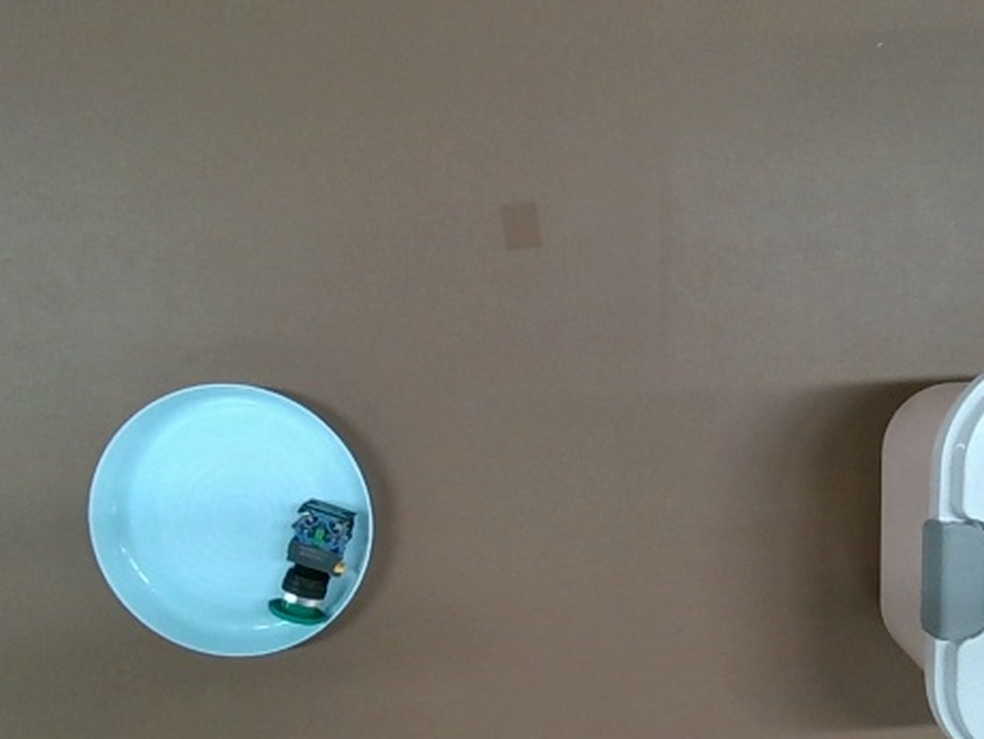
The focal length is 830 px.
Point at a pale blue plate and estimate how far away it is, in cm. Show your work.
Position in the image: (203, 483)
Edges: (90, 520), (372, 520)
Apparent span = 372 - 90 = 282 px
Physical span ~ 18.5 cm
Distance from the camera = focal length * physical span / apparent span = 830 * 18.5 / 282 = 54.5 cm
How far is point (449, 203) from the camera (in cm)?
54.3
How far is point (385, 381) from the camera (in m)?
0.559
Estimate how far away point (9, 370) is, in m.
0.546
